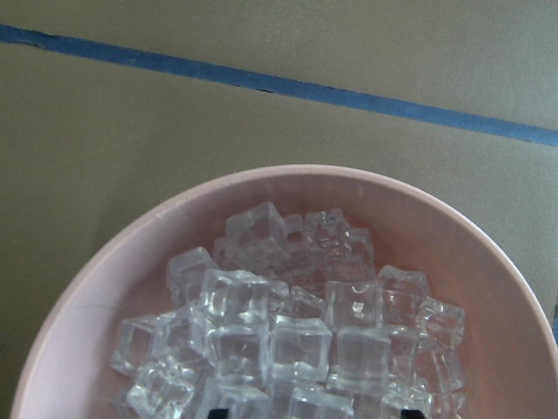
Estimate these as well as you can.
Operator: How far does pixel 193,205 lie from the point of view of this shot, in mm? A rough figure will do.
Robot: About 144 mm
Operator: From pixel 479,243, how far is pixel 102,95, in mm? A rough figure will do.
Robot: About 207 mm
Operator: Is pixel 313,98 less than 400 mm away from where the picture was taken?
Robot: Yes
